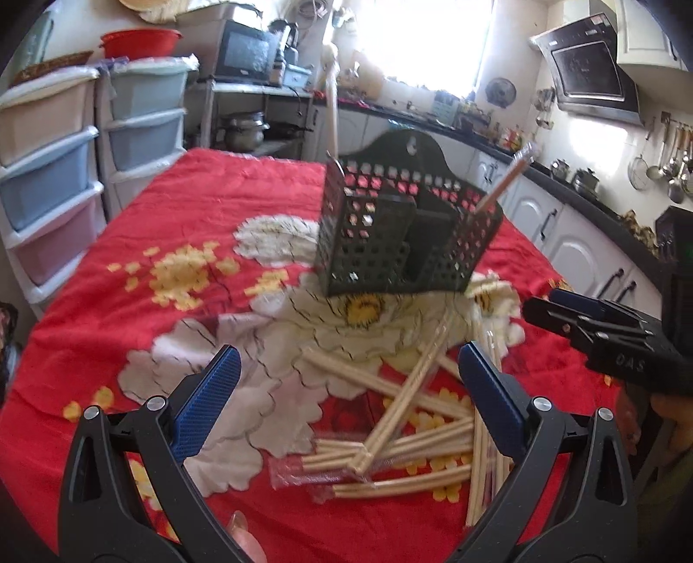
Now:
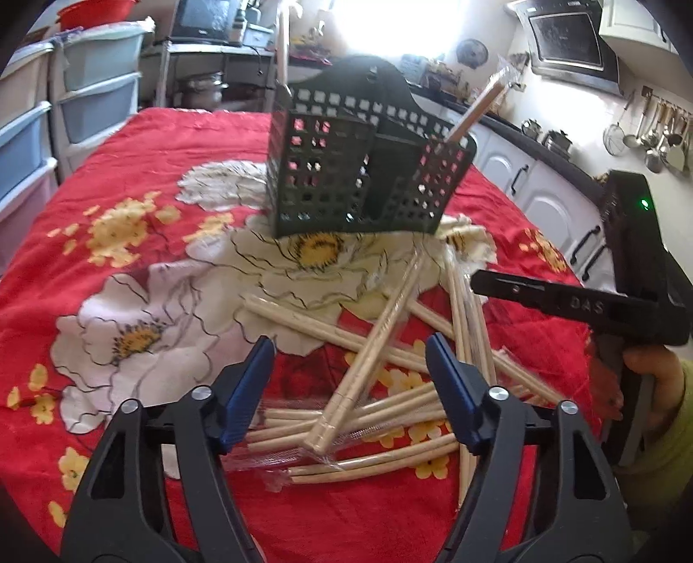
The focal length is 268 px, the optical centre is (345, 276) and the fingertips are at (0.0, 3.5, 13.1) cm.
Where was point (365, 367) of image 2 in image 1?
[400, 408]
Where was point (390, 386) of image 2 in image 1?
[418, 426]
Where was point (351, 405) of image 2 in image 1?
[387, 439]
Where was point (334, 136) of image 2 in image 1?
[379, 213]
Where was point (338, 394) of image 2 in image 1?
[377, 430]
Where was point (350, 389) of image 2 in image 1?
[386, 426]
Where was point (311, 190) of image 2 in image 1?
[359, 258]
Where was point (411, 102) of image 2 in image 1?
[445, 171]
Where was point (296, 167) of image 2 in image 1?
[347, 239]
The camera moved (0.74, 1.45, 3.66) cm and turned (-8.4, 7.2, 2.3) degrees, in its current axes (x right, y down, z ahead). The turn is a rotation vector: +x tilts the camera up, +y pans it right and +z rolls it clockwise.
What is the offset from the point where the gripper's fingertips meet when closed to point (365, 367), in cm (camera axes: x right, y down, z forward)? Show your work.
Same point in image 1: (400, 408)
Lens distortion: too large to triangulate
Estimated depth ≈ 13.6 cm
Right of the camera ≈ 1.1 cm
Down from the camera ≈ 4.8 cm
From the fingertips = (right, down, depth) - fingertips = (1.1, 4.8, 13.6) - (0.0, 3.5, 13.1) = (1.1, 1.3, 0.5) cm
Between the fingers? maybe
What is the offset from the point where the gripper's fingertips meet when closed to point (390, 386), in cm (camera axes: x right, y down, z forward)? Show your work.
Same point in image 1: (418, 426)
Lens distortion: too large to triangulate
Estimated depth ≈ 14.4 cm
Right of the camera ≈ 2.6 cm
Down from the camera ≈ 6.4 cm
From the fingertips = (right, down, depth) - fingertips = (2.6, 6.4, 14.4) - (0.0, 3.5, 13.1) = (2.6, 2.9, 1.3) cm
Between the fingers? no
